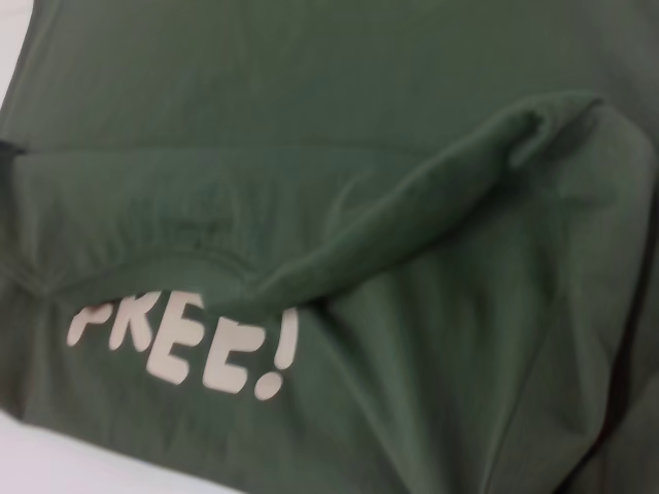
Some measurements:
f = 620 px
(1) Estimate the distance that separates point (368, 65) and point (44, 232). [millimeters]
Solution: 254
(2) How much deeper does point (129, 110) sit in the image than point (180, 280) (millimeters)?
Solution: 87
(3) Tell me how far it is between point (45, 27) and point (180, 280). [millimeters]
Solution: 338
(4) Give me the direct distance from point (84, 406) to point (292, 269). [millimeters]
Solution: 158
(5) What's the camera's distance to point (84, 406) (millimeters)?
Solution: 359
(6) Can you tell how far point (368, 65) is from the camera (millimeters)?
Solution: 327
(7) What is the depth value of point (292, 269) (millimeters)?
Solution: 298
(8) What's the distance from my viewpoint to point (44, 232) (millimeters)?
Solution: 430
